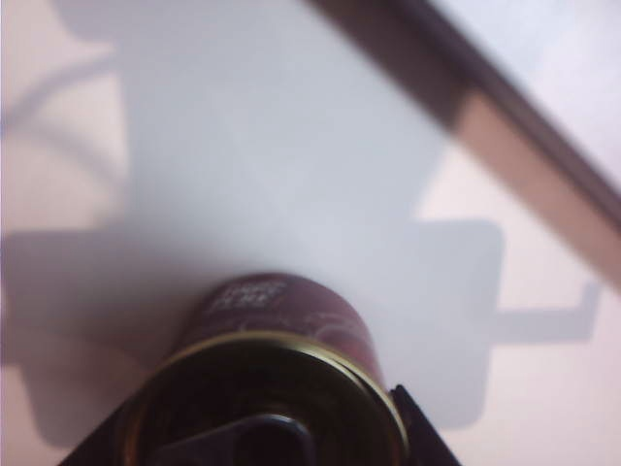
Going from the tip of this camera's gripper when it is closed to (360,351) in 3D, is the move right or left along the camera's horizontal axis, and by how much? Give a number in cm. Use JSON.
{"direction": "right", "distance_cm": 1.8}

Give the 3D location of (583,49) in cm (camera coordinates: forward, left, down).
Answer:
(8.0, -4.8, -3.3)

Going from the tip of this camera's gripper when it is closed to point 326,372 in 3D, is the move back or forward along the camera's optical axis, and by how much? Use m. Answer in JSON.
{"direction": "back", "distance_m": 0.019}

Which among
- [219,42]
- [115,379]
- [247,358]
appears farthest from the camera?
[115,379]

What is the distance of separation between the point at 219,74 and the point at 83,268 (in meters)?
0.06

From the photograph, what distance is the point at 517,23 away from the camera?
78 millimetres

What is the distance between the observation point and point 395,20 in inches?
3.81

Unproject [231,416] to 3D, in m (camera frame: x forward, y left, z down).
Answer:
(0.079, 0.015, 0.033)

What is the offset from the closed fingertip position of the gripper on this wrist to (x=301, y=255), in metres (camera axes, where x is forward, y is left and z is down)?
(0.016, -0.005, -0.031)

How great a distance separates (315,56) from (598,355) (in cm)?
11.2

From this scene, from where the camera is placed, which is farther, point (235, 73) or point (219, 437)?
point (235, 73)

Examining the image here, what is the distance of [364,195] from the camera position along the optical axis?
0.11 meters

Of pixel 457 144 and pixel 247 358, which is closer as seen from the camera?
pixel 247 358

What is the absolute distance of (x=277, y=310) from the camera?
0.293ft

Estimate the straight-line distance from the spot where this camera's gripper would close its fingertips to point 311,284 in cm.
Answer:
2.9

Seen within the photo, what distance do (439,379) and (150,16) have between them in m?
0.12

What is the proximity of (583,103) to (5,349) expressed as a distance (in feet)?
0.48

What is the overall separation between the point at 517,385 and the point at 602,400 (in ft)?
0.09

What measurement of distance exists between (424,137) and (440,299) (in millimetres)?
43

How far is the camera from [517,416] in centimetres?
13.0

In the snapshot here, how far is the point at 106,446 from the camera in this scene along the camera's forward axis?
0.08 meters

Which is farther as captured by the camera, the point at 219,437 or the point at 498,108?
the point at 498,108

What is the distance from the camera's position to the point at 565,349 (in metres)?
0.12

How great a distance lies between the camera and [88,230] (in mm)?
107

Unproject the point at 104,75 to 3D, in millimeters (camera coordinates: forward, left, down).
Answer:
(97, 47, -34)

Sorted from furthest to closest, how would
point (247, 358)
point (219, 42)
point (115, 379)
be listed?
point (115, 379) > point (219, 42) > point (247, 358)

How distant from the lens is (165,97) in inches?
3.91
